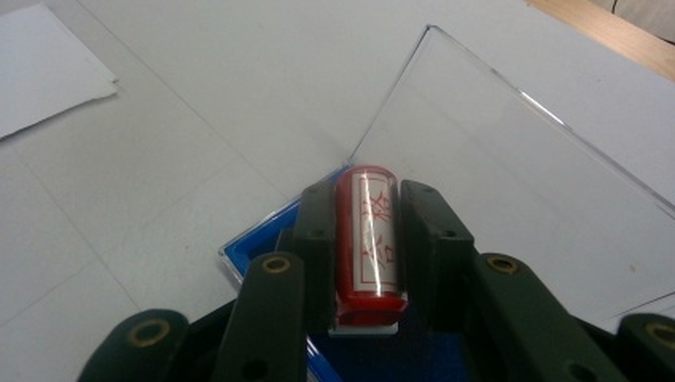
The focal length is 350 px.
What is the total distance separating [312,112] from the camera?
233mm

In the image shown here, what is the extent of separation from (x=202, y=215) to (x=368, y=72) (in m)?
0.154

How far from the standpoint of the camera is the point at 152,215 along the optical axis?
0.620 feet

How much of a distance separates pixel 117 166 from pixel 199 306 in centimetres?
9.8

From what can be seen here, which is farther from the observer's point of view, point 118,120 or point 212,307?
point 118,120

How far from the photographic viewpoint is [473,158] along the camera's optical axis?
0.227m

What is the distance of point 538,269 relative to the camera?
199mm

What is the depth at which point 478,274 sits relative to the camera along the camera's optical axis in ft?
0.225

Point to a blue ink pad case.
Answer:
(255, 252)

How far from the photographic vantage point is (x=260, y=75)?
244 mm

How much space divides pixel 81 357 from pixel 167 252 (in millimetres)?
57

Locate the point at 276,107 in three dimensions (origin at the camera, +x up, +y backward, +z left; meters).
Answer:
(0.056, -0.232, 0.041)

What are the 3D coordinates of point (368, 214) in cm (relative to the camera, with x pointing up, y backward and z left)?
(-0.6, -9.5, -0.9)

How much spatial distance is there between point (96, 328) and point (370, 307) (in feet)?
0.482

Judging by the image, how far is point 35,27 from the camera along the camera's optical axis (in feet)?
0.794

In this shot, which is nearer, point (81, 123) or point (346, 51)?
point (81, 123)

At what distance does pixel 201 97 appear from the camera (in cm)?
22.9

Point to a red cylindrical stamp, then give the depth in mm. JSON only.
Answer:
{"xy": [366, 239], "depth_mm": 92}

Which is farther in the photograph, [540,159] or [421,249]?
[540,159]
